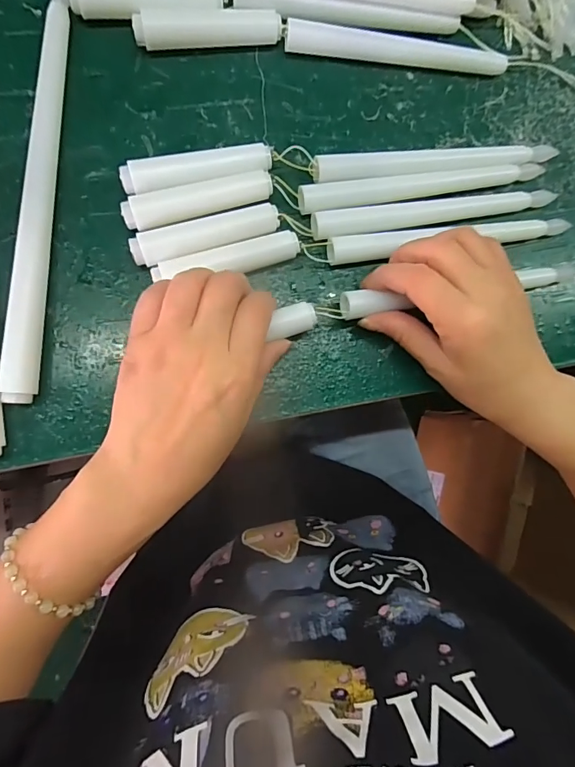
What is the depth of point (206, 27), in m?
0.259
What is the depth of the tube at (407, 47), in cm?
28.5
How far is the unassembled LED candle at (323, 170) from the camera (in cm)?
27.5
